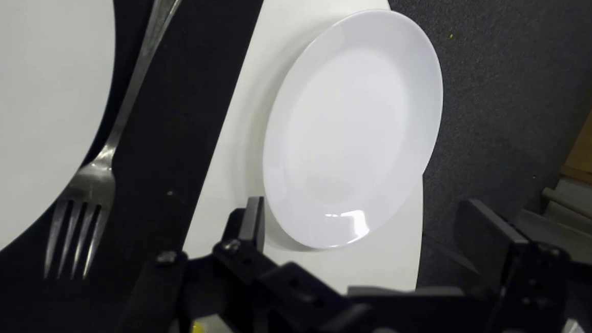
Camera distance of the fork seen at (102, 163)? In centimetres, please. Just the number. Answer: 18.4
From the camera, how far is the small white plate seen at (351, 131)? In centimetres, please. Just the number. Answer: 29.4
Where along the depth axis is pixel (501, 14), counting from the camera? In centimetres, please. Just the number. Answer: 171.3
What depth does the camera see pixel (27, 306) at? In centimetres, please. Just the number. Answer: 18.7
Pixel (205, 331) — depth? In centimetres, please. Just the number. Answer: 24.5
camera to pixel (77, 174) distance pls
In centimetres, please. Just the number. Answer: 17.9
